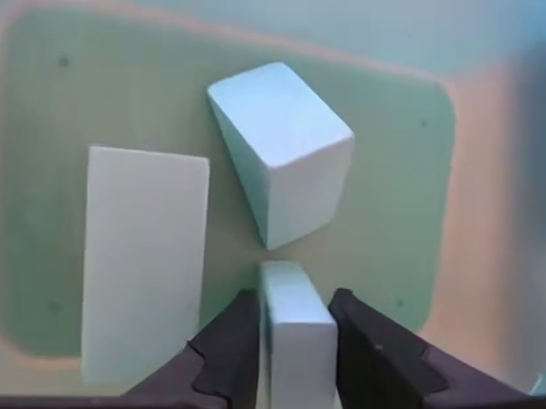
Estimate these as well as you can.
Report fingertip-to-mint block at (298, 341) range. Give it in mm.
21 mm
